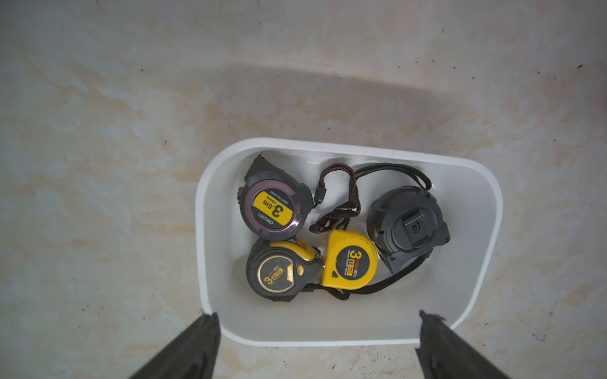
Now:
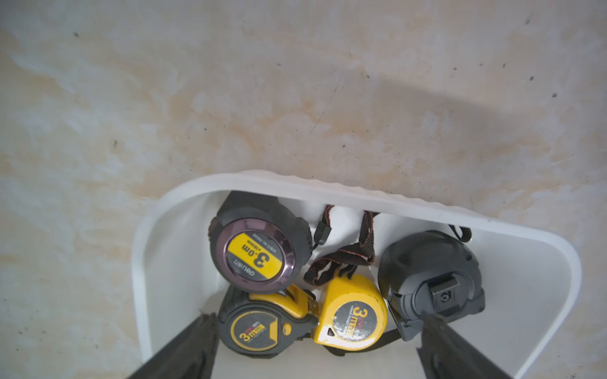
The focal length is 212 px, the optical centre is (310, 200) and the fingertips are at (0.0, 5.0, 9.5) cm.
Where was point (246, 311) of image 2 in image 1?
[268, 256]
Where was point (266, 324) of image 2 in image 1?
[284, 267]
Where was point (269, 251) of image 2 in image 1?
[283, 203]
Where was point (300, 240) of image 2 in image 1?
[304, 196]
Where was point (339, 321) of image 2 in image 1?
[340, 263]
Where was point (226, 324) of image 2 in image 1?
[253, 269]
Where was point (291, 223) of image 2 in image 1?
[297, 180]
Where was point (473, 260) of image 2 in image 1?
[431, 197]
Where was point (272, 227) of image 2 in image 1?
[284, 184]
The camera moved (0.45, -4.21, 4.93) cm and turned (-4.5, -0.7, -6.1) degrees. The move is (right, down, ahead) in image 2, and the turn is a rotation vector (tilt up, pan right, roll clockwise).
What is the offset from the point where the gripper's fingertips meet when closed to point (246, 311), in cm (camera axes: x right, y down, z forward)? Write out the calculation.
Same point in image 1: (268, 256)
Lens distortion: small
With the camera's turn undone = (268, 256) rotated by (4.5, 0.7, 6.1) degrees = (267, 234)
Shift in y = 234 - 311 = -77 px
Pixels from centre = 234 - 200 = 34 px
Depth = (focal length * move down - pixels from centre * move ahead) / shift = (212 * (-4.21) - 34 * 4.93) / (-77) = (-892.52 - 167.62) / (-77) = -1060.14 / (-77) = 13.8 cm
Right of the camera ~ -4.2 cm
Down from the camera ~ 6.7 cm
From the fingertips = (right, down, depth) - fingertips = (-4.2, 6.7, 13.8) - (0.0, 5.0, 9.5) = (-4.2, 1.7, 4.3) cm
If I closed now, would that point be between the fingertips? no
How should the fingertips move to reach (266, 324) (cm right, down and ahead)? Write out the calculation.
Same point in image 1: (284, 267)
Lens distortion: small
With the camera's turn undone = (284, 267) rotated by (4.5, 0.7, 6.1) degrees = (281, 246)
Shift in y = 246 - 324 = -78 px
Pixels from centre = 246 - 200 = 46 px
Depth = (focal length * move down - pixels from centre * move ahead) / shift = (212 * (-4.21) - 46 * 4.93) / (-78) = (-892.52 - 226.78) / (-78) = -1119.3 / (-78) = 14.3 cm
Right of the camera ~ -3.0 cm
Down from the camera ~ 7.7 cm
From the fingertips = (right, down, depth) - fingertips = (-3.0, 7.7, 14.3) - (0.0, 5.0, 9.5) = (-3.0, 2.7, 4.8) cm
If I closed now, would that point be between the fingertips? no
